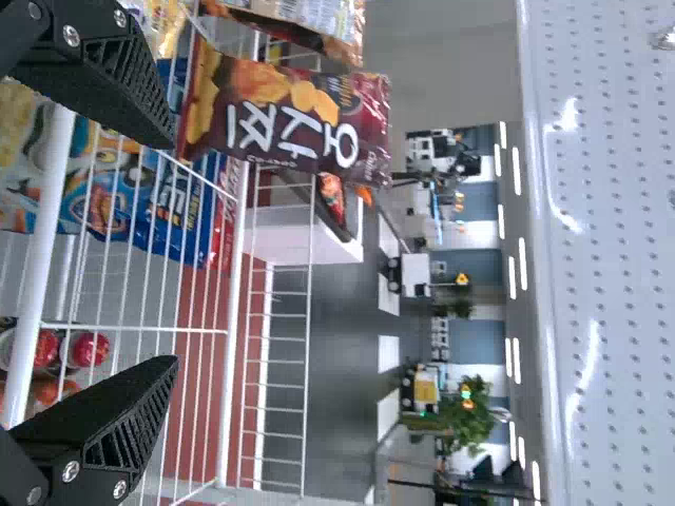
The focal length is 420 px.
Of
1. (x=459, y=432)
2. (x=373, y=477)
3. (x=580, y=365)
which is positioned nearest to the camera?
(x=580, y=365)

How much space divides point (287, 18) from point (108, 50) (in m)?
0.44

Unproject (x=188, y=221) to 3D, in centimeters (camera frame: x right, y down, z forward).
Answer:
(-18.0, -3.4, 48.5)

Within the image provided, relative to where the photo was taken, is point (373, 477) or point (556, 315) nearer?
point (556, 315)

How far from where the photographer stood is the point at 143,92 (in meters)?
0.12

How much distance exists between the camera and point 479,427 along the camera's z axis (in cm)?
620.1

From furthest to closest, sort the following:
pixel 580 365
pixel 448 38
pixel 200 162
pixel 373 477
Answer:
1. pixel 373 477
2. pixel 448 38
3. pixel 200 162
4. pixel 580 365

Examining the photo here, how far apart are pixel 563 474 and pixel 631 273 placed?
7.95 inches

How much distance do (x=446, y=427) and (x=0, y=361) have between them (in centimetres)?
668.0

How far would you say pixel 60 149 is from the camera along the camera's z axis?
0.28m

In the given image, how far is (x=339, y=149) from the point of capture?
46.9cm

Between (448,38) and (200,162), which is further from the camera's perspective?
(448,38)

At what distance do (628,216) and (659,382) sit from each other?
159mm

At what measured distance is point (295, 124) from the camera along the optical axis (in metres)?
0.45

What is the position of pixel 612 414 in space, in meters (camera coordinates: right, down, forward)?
(0.250, 0.153, 0.381)

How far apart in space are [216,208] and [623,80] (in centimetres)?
48.4

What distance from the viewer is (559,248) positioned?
0.42m

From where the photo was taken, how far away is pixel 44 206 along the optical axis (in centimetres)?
27.5

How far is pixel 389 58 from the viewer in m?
1.96

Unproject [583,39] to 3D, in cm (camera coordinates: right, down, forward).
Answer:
(26.8, -23.5, 45.7)

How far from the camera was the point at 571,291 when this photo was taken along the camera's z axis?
411mm

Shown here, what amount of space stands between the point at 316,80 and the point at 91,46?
0.39m
